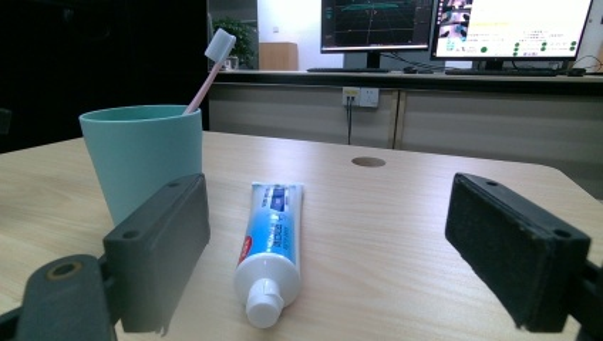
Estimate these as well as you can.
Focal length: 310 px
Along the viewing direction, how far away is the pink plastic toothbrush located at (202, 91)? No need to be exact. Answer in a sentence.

Looking through the camera, the pink plastic toothbrush located at (202, 91) is about 10 inches away.

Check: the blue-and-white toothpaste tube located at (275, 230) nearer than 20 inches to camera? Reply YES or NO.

YES.

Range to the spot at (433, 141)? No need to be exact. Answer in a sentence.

The spot at (433, 141) appears at a camera distance of 56 inches.

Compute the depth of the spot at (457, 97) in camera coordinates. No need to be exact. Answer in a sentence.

Along the camera's viewing axis, the spot at (457, 97) is 52 inches out.

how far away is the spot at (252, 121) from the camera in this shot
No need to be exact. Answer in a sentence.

In camera coordinates, the spot at (252, 121) has a depth of 66 inches.

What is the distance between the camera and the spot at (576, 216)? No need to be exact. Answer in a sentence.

In this image, the depth of the spot at (576, 216) is roughly 12 inches.

